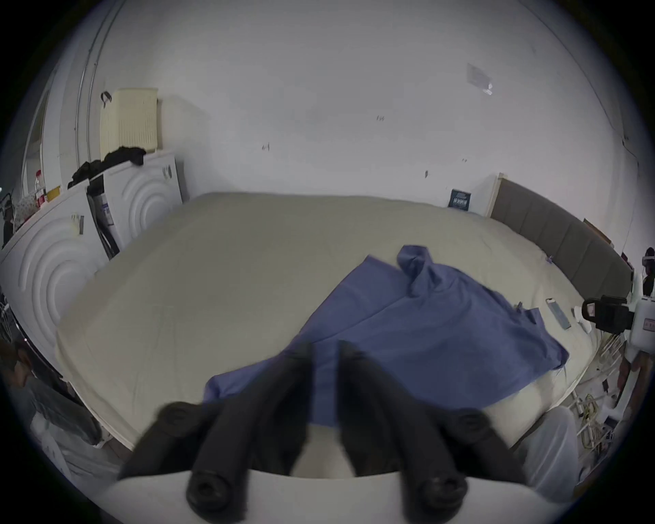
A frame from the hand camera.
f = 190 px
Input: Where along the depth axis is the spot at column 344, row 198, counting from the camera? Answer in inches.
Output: 38.4 inches
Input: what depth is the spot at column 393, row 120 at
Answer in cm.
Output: 85.6 centimetres
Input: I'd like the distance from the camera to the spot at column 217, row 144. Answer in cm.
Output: 92.5 centimetres
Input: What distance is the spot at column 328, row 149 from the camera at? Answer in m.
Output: 0.975 metres
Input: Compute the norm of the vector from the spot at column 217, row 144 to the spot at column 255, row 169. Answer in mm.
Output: 311 millimetres
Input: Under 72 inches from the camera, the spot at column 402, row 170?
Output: yes
